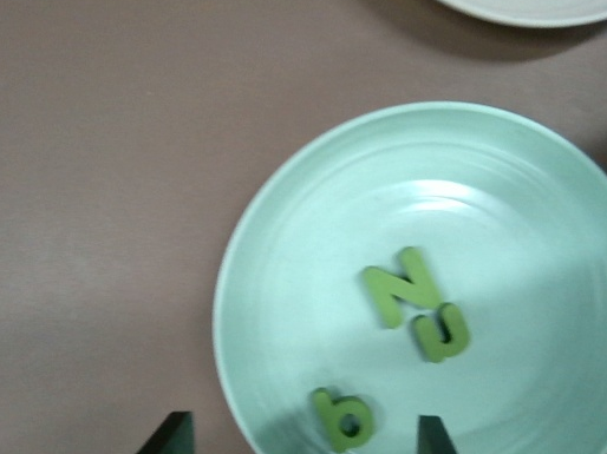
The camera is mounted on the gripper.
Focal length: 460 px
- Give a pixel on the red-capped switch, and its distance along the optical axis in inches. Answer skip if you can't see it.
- skip
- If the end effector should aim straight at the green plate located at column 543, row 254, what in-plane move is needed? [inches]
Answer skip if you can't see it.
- Right: 4.3 inches, up: 2.6 inches.
